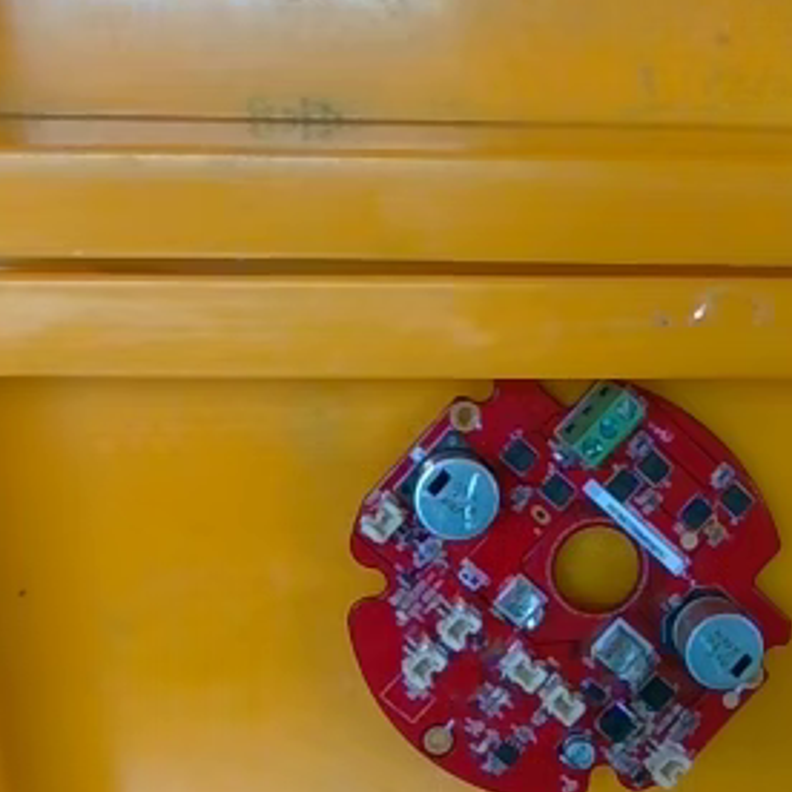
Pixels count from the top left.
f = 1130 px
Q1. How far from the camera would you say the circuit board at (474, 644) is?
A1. About 23.8 cm from the camera.

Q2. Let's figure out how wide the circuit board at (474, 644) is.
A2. About 9.1 cm across.

